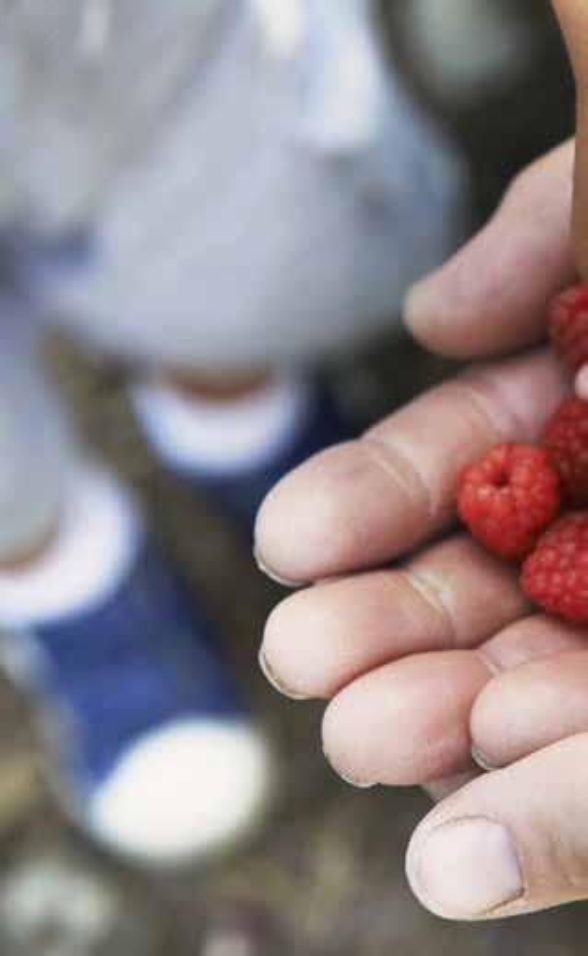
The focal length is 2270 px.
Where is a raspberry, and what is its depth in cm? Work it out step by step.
Pixel: (509, 499)
Opposite edges: (494, 552), (526, 445)
Size in pixels = sqrt((526 - 494)**2 + (552 - 445)**2) = 112 px
Real size ~ 1.8 cm
Depth = focal length * real size / size in pixels = 2270 * 1.8 / 112 = 36.5 cm
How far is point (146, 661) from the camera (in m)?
0.517
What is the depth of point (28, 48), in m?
0.413
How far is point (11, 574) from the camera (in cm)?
49.0
